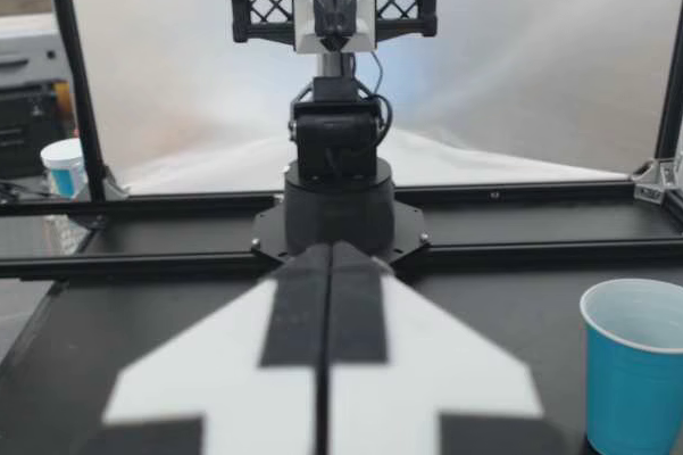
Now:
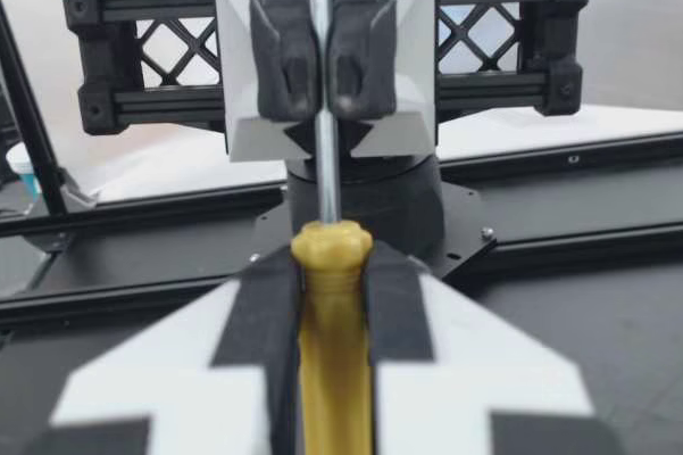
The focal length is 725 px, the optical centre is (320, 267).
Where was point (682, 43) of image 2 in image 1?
[580, 116]
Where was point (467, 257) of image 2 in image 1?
[407, 252]
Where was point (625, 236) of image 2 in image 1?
[519, 247]
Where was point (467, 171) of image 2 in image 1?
[415, 195]
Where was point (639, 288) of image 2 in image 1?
[523, 283]
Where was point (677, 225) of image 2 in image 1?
[556, 243]
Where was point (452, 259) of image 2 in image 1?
[397, 253]
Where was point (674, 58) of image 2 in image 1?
[574, 126]
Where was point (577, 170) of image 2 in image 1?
[496, 201]
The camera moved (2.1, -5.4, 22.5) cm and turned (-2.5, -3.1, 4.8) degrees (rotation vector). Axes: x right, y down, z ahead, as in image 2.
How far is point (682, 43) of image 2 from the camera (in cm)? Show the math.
Same point in image 1: (580, 116)
Lens distortion: small
With the camera's turn undone = (580, 116) rotated by (2.5, 3.1, -4.8) degrees = (613, 55)
Disparity in x = 613 − 682 = -69 px
Pixels from centre = 613 − 320 = 293 px
Depth = (focal length × move right − pixels from centre × move ahead) ÷ disparity = (725 × 2.1 − 293 × 22.5) ÷ (-69) = (1522.5 − 6592.5) ÷ (-69) = -5070 ÷ (-69) = 73.5 cm
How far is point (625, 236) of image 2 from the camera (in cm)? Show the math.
Same point in image 1: (519, 247)
Lens distortion: small
With the camera's turn undone = (519, 247) rotated by (2.5, 3.1, -4.8) degrees = (559, 196)
Disparity in x = 559 − 625 = -66 px
Pixels from centre = 559 − 320 = 239 px
Depth = (focal length × move right − pixels from centre × move ahead) ÷ disparity = (725 × 2.1 − 239 × 22.5) ÷ (-66) = (1522.5 − 5377.5) ÷ (-66) = -3855 ÷ (-66) = 58.4 cm
